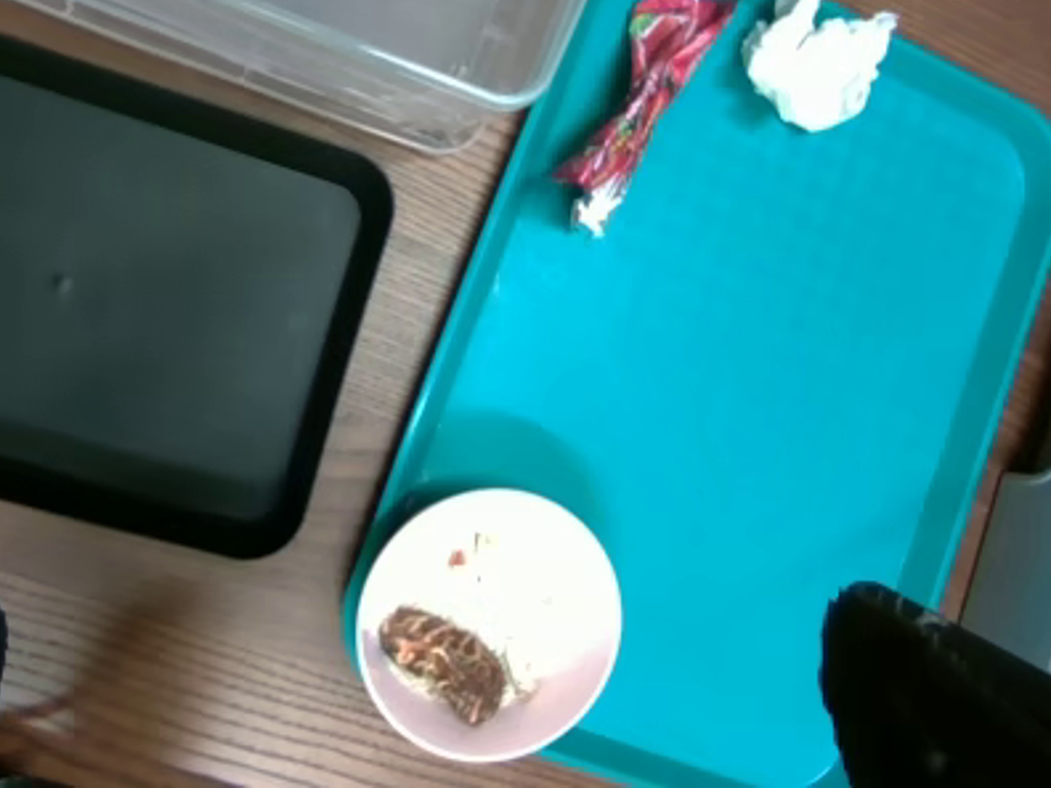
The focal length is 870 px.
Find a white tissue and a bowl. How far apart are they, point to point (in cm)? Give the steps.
White tissue: at (813, 67), depth ≈ 42.9 cm
Bowl: at (494, 561), depth ≈ 41.2 cm
Difference across the image ≈ 29.0 cm
Depth difference = 42.9 − 41.2 = 1.7 cm
Distance = √(difference across the image² + depth difference²) = √(29.0² + 1.7²) = 29.0 cm
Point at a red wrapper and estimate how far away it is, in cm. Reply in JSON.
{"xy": [675, 27], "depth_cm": 42.4}
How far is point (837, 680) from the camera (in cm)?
9.3
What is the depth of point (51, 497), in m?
0.389
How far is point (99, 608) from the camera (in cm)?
39.4
